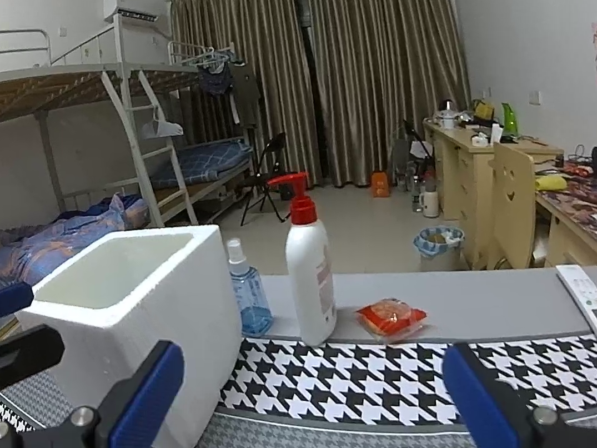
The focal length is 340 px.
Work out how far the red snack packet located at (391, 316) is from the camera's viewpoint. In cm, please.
Around 38.8 centimeters.

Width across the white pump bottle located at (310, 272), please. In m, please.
Around 0.049 meters.

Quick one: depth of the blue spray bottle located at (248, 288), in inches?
Around 16.0 inches.

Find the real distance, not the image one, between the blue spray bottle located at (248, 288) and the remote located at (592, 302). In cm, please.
Around 45.7 centimeters.

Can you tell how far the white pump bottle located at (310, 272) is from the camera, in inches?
Around 14.0 inches.

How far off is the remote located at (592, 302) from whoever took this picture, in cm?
Around 33.5 centimeters.

